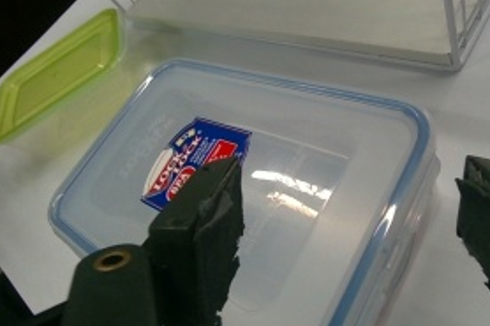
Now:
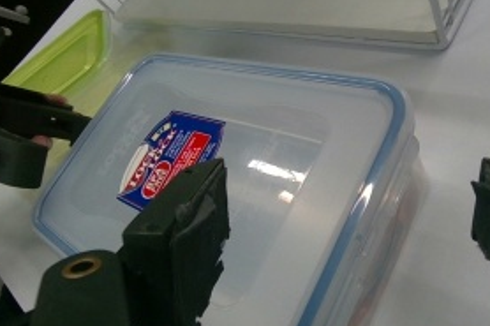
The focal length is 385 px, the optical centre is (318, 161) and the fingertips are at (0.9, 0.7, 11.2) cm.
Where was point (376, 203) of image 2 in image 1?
[401, 219]
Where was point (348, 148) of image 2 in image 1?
[374, 166]
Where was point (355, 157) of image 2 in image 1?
[381, 174]
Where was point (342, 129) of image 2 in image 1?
[369, 147]
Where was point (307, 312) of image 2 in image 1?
[335, 320]
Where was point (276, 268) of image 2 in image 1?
[303, 277]
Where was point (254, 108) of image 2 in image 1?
[281, 120]
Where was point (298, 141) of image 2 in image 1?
[325, 156]
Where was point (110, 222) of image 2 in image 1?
[134, 224]
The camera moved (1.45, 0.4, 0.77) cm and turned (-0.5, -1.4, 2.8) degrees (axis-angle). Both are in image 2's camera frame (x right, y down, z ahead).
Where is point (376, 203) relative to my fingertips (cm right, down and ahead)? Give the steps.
Match in image 1: (401, 219)
Lens distortion: small
Corrected for the turn = (401, 219) rotated by (0.5, 1.4, -2.8) degrees = (413, 212)
Disparity in x = 413 − 376 = 37 px
Pixels from centre = 413 − 318 = 95 px
Depth = (focal length × move right − pixels from centre × move ahead) / disparity = (385 × 1.45 − 95 × 0.77) / 37 = (558.25 − 73.15) / 37 = 485.1 / 37 = 13.1 cm
Right of the camera = (x − centre x) × depth / focal length = (376 − 318) × 13.1 / 385 = 2.0 cm
Down from the camera = (y − centre y) × depth / focal length = (203 − 161) × 13.1 / 385 = 1.4 cm
Offset = (right, down, depth) − fingertips = (2.0, 1.4, 13.1) − (0.9, 0.7, 11.2) = (1.1, 0.7, 1.9) cm
Between the fingers? no
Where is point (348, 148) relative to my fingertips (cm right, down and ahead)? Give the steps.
Match in image 1: (374, 166)
Lens distortion: small
Corrected for the turn = (374, 166) rotated by (0.5, 1.4, -2.8) degrees = (384, 160)
Disparity in x = 384 − 348 = 36 px
Pixels from centre = 384 − 318 = 66 px
Depth = (focal length × move right − pixels from centre × move ahead) / disparity = (385 × 1.45 − 66 × 0.77) / 36 = (558.25 − 50.82) / 36 = 507.43 / 36 = 14.1 cm
Right of the camera = (x − centre x) × depth / focal length = (348 − 318) × 14.1 / 385 = 1.1 cm
Down from the camera = (y − centre y) × depth / focal length = (148 − 161) × 14.1 / 385 = -0.5 cm
Offset = (right, down, depth) − fingertips = (1.1, -0.5, 14.1) − (0.9, 0.7, 11.2) = (0.2, -1.2, 2.9) cm
Between the fingers? no
